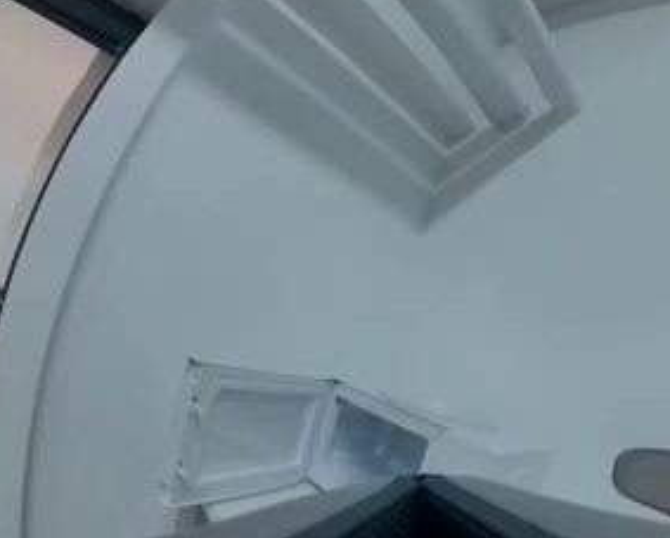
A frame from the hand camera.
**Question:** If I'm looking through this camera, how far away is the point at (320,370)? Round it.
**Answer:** 104 cm.

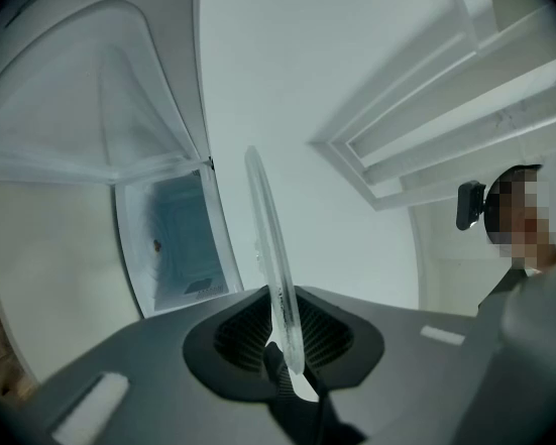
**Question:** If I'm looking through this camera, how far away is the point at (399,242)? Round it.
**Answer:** 100 cm.

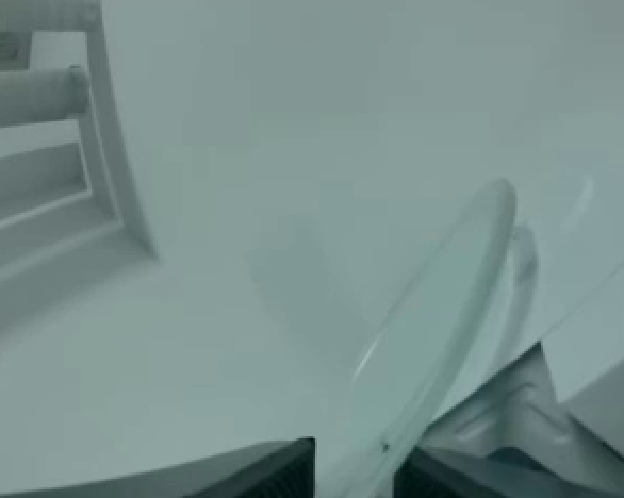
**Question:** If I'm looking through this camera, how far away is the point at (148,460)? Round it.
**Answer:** 45 cm.

